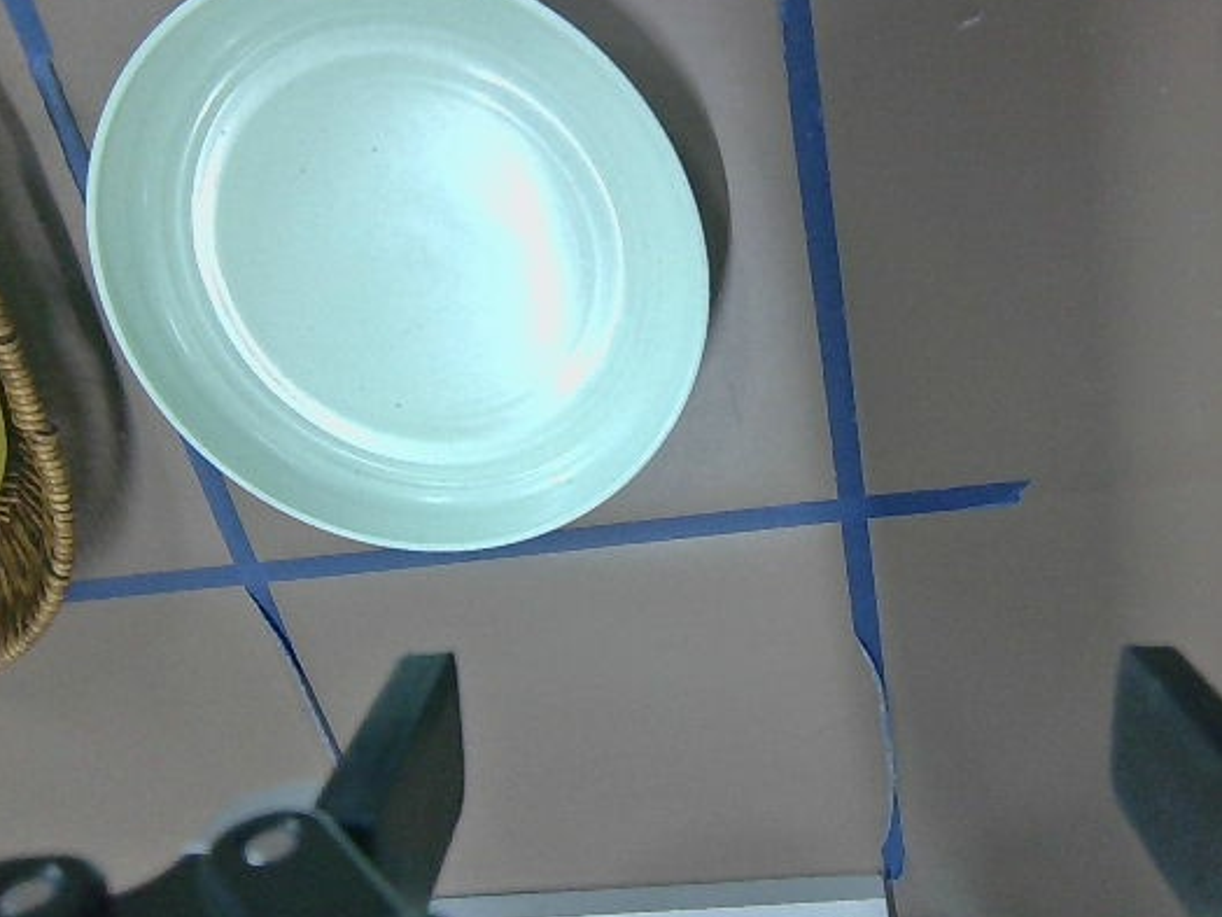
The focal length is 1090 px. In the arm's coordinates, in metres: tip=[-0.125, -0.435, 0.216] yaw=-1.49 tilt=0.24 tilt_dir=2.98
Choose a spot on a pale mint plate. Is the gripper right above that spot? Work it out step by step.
Pale mint plate: pixel (395, 232)
Where the gripper would land: (790, 245)
Offset right in the picture ≈ -0.129 m
Offset up in the picture ≈ 0.007 m
Picture right, in the arm's axes = (cos(yaw), sin(yaw)) = (cos(-1.49), sin(-1.49)) = (0.081, -0.997)
Picture up, in the arm's axes = (-sin(yaw), cos(yaw)) = (0.997, 0.081)
Move = offset right * picture right + offset up * picture up = -0.129 * (0.081, -0.997) + 0.007 * (0.997, 0.081) = (-0.003, 0.129) m
Goal = tip + move = (-0.125, -0.435) + (-0.003, 0.129) = (-0.128, -0.306) m
Distance to move = sqrt((-0.003)^2 + 0.129^2) = 0.129 m
Lined up (within 0.02 m)? 0.129 >= 0.02, so no
